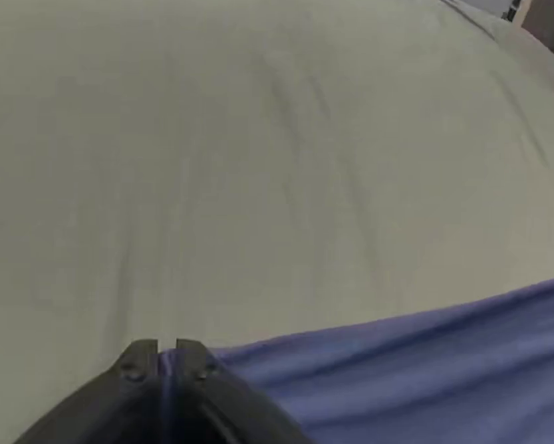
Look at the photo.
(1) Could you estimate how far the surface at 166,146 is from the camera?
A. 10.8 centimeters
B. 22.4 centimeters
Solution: B. 22.4 centimeters
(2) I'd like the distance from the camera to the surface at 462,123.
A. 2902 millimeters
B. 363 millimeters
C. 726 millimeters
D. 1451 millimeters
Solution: B. 363 millimeters
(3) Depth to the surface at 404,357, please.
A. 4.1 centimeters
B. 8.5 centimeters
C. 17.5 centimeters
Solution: C. 17.5 centimeters
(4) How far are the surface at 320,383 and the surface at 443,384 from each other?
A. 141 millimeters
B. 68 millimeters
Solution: B. 68 millimeters
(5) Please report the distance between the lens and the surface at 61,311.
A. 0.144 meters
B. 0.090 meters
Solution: A. 0.144 meters
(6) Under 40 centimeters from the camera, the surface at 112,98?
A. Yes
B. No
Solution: A. Yes
